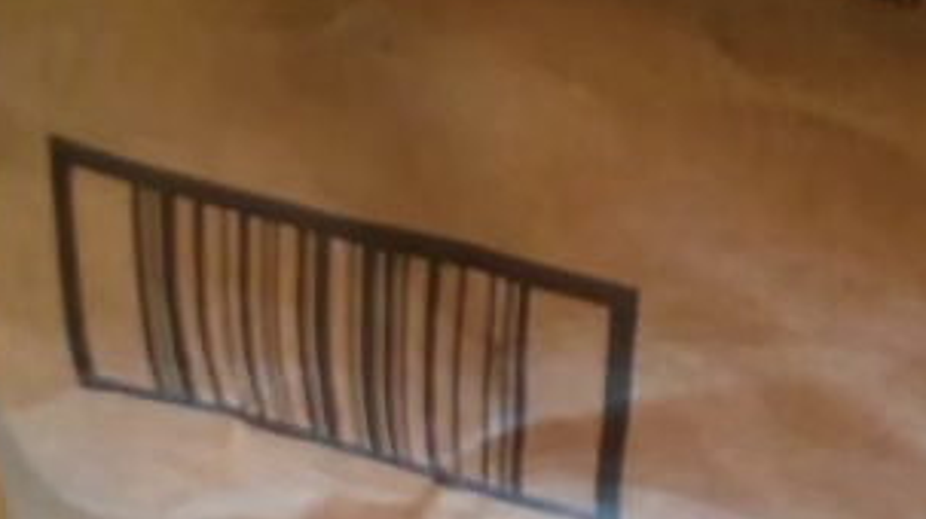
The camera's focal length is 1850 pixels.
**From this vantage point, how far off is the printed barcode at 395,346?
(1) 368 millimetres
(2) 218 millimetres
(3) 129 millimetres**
(2)

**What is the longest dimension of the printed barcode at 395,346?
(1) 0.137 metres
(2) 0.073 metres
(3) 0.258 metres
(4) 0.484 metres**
(2)

